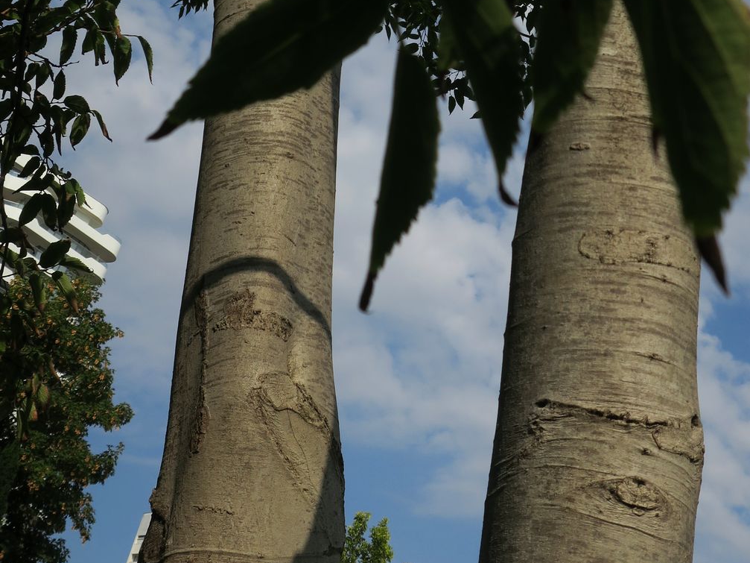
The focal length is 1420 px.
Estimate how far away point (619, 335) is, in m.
1.641
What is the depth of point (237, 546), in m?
1.837
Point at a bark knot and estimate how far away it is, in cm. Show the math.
Location: (251, 316)
Edge pixels: (224, 308), (291, 328)
Apparent size = sqrt((291 - 224)^2 + (328 - 308)^2) = 70 px
Actual size ≈ 9.5 cm
Depth = focal length * actual size / apparent size = 1420 * 9.5 / 70 = 192.7 cm
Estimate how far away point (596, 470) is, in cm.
159.9
